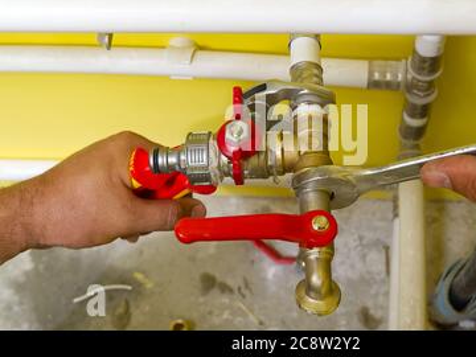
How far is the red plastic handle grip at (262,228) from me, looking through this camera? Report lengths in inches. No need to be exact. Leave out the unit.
32
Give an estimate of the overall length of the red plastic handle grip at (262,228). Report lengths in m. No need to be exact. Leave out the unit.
0.15
